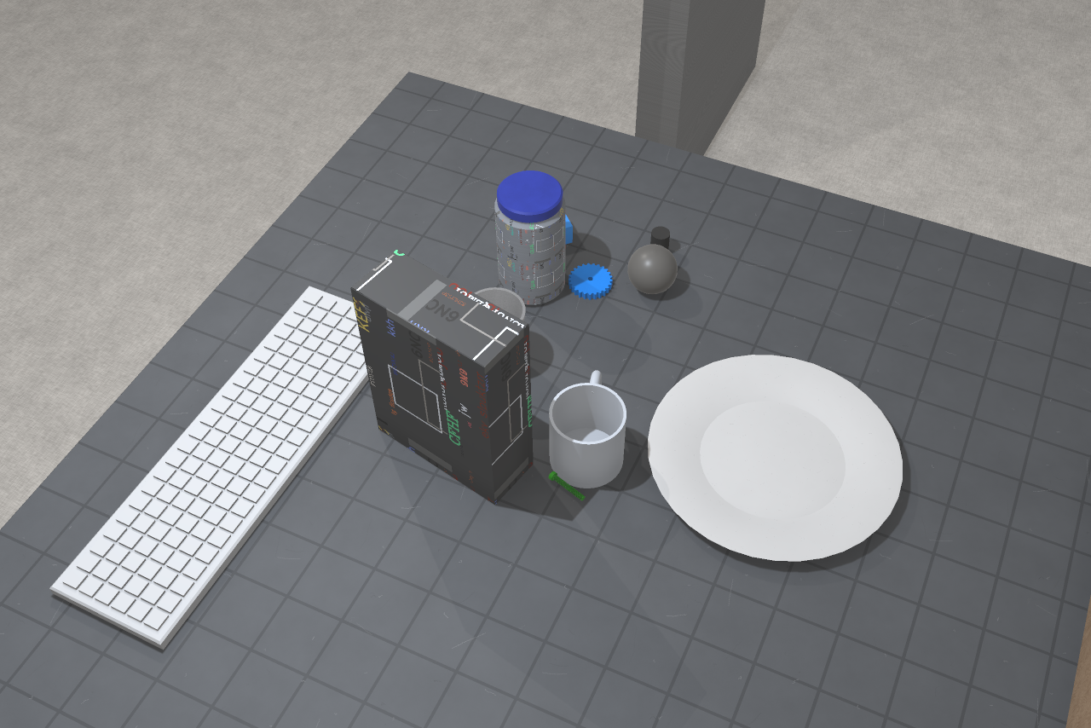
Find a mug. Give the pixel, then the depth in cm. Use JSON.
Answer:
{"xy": [587, 423], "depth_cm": 120.2}

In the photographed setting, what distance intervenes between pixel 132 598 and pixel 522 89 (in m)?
1.894

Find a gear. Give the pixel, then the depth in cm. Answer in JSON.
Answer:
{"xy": [590, 281], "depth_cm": 133.7}

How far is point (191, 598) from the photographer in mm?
1074

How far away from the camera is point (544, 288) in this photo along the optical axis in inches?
51.24

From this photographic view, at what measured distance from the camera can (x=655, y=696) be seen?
102.4 cm

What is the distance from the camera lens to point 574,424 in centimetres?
120.0

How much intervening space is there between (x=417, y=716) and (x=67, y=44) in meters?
2.396

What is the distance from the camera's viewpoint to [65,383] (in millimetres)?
2169

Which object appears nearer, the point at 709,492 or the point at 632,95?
the point at 709,492

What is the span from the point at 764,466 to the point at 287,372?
0.513 meters

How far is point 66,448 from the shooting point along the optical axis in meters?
2.072

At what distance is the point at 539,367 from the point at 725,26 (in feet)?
4.420

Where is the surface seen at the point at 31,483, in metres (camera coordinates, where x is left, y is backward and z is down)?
(0.896, -2.024, 0.209)

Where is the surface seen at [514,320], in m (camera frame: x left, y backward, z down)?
(0.027, -1.021, -0.038)

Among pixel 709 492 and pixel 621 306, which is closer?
pixel 709 492

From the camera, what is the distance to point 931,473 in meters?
1.172

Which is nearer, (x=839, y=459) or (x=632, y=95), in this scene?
(x=839, y=459)

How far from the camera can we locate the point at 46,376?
2.180 meters
